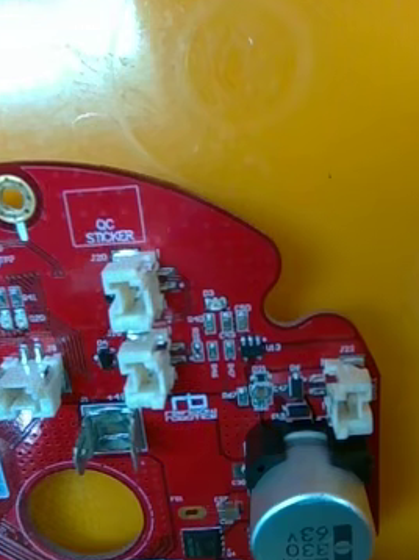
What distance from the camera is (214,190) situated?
0.298ft

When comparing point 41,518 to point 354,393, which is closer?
point 354,393

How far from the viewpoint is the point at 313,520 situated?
0.072 meters

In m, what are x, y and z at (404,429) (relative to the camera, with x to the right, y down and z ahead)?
(0.031, 0.024, 0.096)

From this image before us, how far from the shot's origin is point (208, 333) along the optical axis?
8.3 centimetres

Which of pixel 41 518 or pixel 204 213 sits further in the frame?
pixel 41 518

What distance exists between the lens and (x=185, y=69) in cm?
8.8

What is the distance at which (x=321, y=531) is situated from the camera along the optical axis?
73 millimetres

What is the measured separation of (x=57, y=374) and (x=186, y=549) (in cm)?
3.7

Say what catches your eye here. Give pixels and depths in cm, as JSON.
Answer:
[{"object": "round red circuit board", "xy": [136, 409], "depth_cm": 8.7}]

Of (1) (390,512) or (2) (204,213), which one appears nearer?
(2) (204,213)

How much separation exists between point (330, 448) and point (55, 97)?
2.43 inches

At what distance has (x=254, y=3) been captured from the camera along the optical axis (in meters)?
0.086

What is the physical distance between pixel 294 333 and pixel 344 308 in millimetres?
14

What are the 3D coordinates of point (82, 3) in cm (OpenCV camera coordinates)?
(-1.7, -3.7, 8.7)

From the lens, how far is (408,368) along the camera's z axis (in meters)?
0.094

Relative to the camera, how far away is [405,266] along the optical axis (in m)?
0.091
